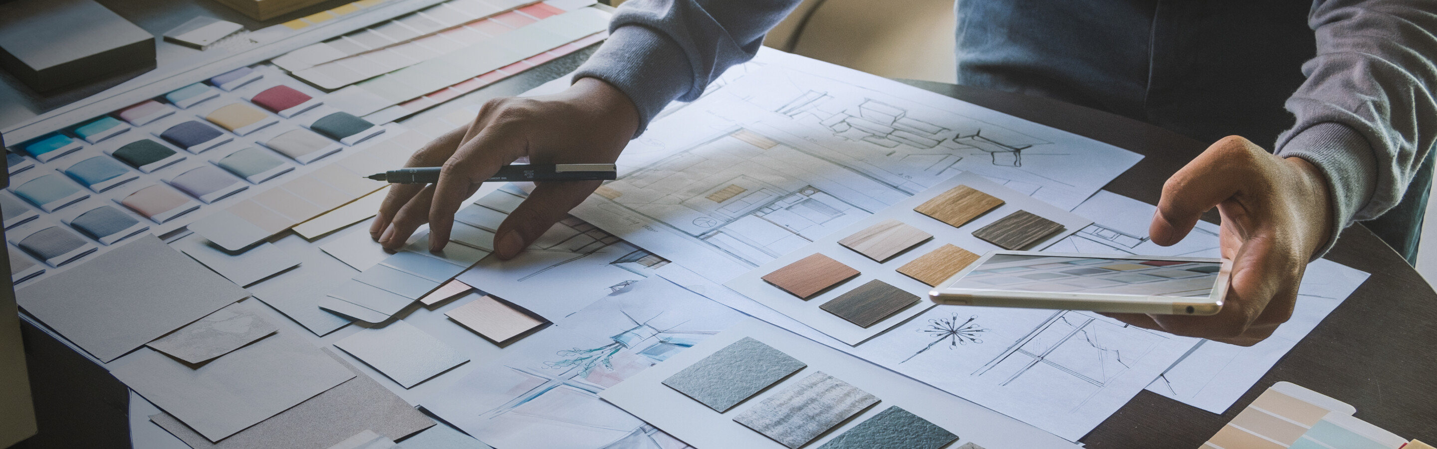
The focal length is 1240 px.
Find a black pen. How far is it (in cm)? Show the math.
Pixel: (508, 173)
Endpoints: (366, 176), (616, 173)
Span in pixels = sqrt((616 - 366)^2 + (176 - 173)^2) = 250 px
Physical span: about 15.6 cm
Distance = focal length * physical span / span in pixels = 1240 * 15.6 / 250 = 77.4 cm
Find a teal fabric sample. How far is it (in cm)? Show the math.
Pixel: (733, 373)
Endpoints: (670, 387), (796, 358)
Span in pixels = sqrt((796 - 670)^2 + (387 - 358)^2) = 129 px
Physical span: about 6.6 cm
Distance = focal length * physical span / span in pixels = 1240 * 6.6 / 129 = 63.4 cm
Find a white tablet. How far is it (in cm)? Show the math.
Pixel: (1089, 282)
Endpoints: (934, 288), (1225, 285)
Span in pixels = sqrt((1225 - 934)^2 + (288 - 285)^2) = 291 px
Physical span: about 13.4 cm
Distance = focal length * physical span / span in pixels = 1240 * 13.4 / 291 = 57.1 cm
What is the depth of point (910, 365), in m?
0.64
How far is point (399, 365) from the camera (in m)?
0.63
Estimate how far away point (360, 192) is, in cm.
80.2
